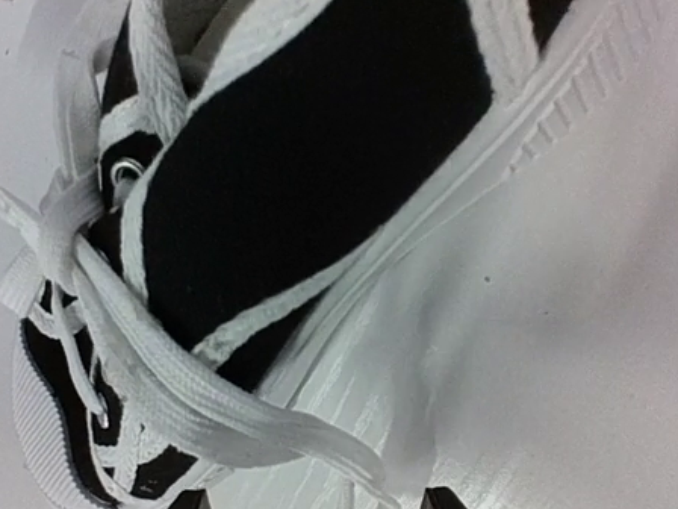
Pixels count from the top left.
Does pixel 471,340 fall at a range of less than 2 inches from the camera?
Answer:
No
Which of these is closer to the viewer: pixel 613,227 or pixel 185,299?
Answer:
pixel 185,299
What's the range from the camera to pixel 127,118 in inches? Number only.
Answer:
3.3
